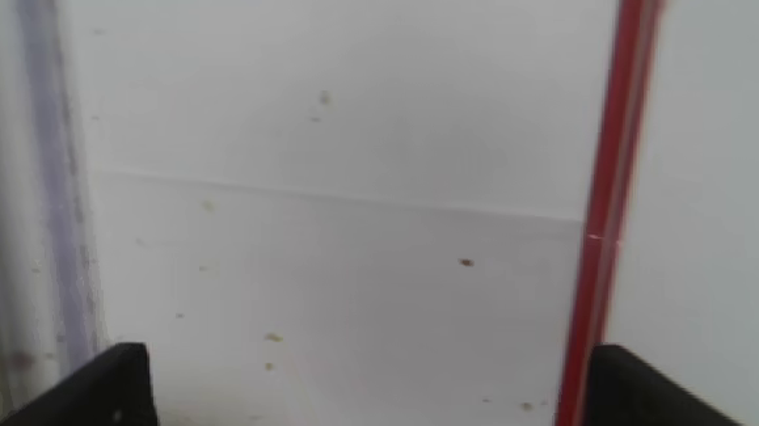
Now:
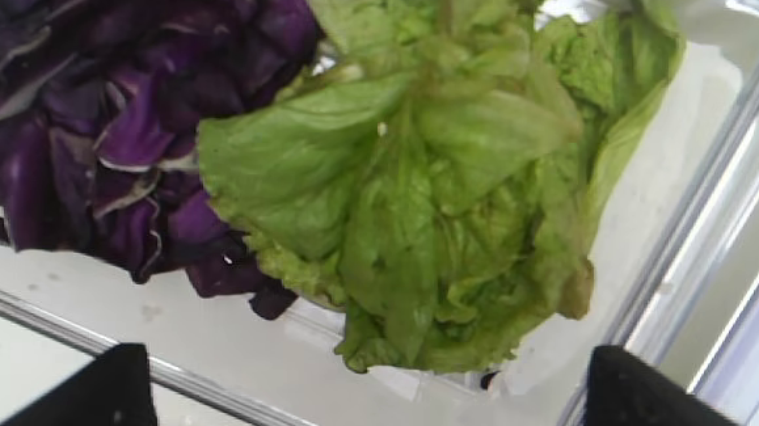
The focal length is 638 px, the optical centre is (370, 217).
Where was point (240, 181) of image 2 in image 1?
out of view
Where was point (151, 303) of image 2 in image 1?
out of view
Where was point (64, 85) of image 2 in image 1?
out of view
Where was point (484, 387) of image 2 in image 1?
out of view
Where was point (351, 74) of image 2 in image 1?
out of view
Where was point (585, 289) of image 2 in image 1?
out of view
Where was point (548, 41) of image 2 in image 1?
out of view
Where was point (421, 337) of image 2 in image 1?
out of view
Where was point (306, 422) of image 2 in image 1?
out of view
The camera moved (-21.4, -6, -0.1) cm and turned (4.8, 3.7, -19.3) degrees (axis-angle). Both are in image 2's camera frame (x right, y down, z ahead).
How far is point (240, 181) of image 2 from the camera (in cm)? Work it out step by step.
Match in image 1: out of view, so can't triangulate
Depth: about 16.4 cm
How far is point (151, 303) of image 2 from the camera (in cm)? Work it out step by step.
Match in image 1: out of view, so can't triangulate
Depth: about 20.9 cm
